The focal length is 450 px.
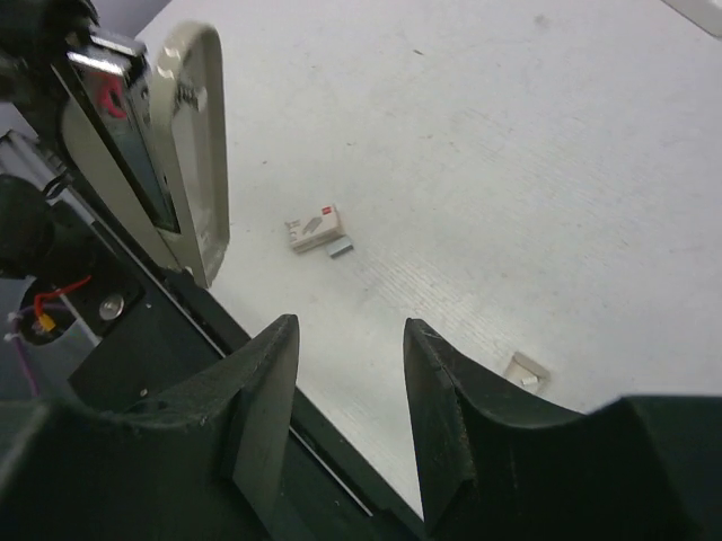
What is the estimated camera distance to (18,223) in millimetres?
402

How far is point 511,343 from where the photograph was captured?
1.188ft

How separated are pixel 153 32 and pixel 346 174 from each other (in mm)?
404

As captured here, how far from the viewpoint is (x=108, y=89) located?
127mm

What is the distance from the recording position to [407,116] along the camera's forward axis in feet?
1.513

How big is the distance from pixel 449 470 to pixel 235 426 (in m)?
0.038

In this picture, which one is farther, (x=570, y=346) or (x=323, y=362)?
(x=323, y=362)

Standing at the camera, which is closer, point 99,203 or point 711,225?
point 711,225

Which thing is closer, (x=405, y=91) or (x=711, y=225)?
(x=711, y=225)

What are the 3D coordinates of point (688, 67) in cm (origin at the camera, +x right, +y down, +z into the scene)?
(29.7, -18.2, 39.6)

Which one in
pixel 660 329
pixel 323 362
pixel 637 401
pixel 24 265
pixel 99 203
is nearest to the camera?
pixel 637 401

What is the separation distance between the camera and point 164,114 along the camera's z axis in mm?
123

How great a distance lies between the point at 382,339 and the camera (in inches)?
15.44

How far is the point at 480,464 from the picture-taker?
0.197 ft

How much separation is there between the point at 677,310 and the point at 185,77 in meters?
0.372

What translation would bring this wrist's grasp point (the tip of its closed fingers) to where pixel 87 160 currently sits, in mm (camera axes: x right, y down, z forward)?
(-92, -57, 5)

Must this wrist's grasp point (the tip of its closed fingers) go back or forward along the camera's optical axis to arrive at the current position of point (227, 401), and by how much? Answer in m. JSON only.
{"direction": "back", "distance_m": 0.074}

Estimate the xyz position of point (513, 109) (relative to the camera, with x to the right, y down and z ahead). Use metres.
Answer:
(0.151, -0.155, 0.430)

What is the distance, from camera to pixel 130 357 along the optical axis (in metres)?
0.454

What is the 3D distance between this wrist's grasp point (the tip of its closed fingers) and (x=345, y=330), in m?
0.257

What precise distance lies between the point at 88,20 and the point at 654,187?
16.06 inches

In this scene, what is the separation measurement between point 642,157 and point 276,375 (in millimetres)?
401

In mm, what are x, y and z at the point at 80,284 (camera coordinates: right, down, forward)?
(-312, 18, 493)

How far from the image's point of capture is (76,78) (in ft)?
0.417

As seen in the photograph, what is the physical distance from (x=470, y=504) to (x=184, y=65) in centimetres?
12.4

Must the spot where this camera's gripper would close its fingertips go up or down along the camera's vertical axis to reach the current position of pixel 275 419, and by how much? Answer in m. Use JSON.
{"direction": "down", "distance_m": 0.018}

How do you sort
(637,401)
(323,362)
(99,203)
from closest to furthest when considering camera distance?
(637,401) → (323,362) → (99,203)
